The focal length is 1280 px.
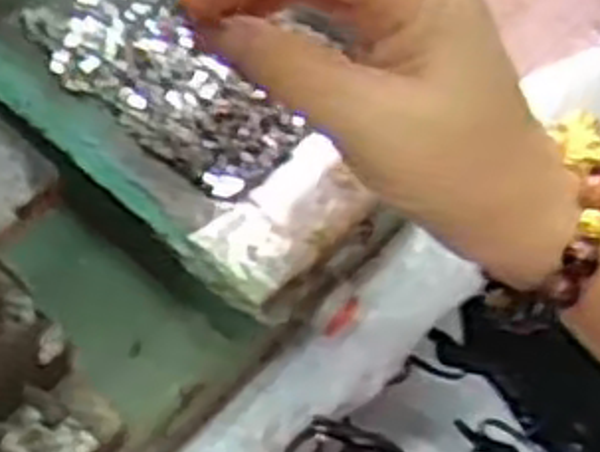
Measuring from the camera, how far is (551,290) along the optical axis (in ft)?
1.292

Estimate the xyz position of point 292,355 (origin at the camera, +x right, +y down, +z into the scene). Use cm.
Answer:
(-0.3, 4.9, 48.7)

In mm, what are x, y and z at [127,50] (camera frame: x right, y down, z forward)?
(-65, -67, 481)

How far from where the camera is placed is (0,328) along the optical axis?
0.351m

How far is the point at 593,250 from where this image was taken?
1.263ft

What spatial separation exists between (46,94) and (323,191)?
4.25 inches

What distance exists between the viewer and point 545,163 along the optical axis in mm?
390

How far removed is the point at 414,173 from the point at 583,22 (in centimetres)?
26.3

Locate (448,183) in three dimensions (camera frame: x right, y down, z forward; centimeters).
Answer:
(4.3, -1.3, 37.7)

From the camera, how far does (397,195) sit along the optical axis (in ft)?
1.262

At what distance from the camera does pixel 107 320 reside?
44.8cm

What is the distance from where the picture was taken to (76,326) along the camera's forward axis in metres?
0.445

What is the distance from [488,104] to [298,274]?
3.78 inches

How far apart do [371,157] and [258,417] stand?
0.141 m

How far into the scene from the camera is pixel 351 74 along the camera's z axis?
0.378 meters

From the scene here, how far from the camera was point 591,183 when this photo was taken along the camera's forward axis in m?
0.391

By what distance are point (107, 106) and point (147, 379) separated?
0.335 ft

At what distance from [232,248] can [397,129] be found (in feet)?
0.273
